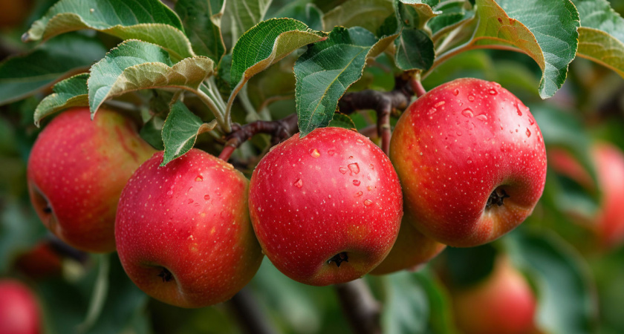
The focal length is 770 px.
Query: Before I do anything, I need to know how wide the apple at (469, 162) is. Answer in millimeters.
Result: Around 72 millimeters, I'd say.
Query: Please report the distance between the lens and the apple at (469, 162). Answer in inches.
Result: Maybe 14.0 inches.
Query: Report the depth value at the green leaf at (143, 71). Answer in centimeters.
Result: 34.0 centimeters, roughly.
